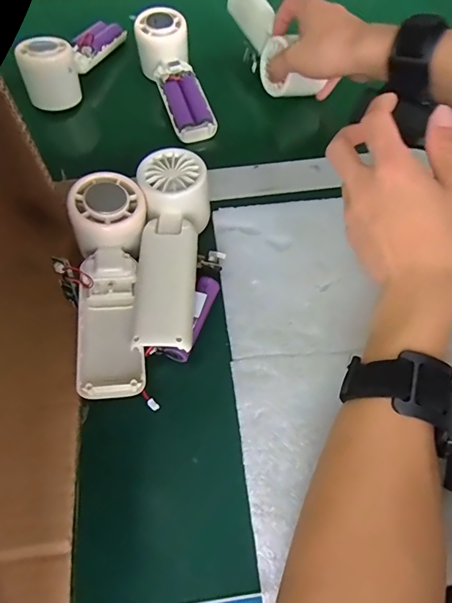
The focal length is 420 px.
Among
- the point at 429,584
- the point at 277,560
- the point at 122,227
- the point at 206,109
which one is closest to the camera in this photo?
the point at 429,584

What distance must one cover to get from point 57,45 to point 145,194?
0.243 m

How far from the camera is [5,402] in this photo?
287 mm

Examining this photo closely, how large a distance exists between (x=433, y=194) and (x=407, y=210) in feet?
0.057

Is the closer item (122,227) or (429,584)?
(429,584)

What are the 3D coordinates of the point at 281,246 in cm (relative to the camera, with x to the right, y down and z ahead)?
(4.5, -4.5, 34.4)

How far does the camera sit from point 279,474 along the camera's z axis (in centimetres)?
25.7

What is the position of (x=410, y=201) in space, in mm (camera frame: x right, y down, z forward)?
(108, -58, 246)

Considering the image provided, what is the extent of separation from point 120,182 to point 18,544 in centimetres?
24.6

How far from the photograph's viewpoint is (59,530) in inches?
9.59

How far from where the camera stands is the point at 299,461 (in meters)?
0.259

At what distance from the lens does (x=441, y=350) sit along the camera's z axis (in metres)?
0.228

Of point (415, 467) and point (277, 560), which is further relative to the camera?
point (277, 560)

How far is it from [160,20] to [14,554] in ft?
1.656

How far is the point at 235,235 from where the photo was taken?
0.350 meters

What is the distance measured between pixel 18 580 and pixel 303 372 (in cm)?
20.4

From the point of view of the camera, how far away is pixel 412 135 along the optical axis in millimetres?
337

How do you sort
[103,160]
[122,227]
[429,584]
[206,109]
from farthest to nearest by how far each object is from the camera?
[103,160]
[206,109]
[122,227]
[429,584]

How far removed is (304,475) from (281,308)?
0.117 meters

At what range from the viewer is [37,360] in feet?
0.988

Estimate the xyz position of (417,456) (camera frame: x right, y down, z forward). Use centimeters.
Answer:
(9.3, 7.5, 20.5)

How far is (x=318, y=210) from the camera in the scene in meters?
0.358

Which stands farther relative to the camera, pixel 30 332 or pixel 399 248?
pixel 30 332
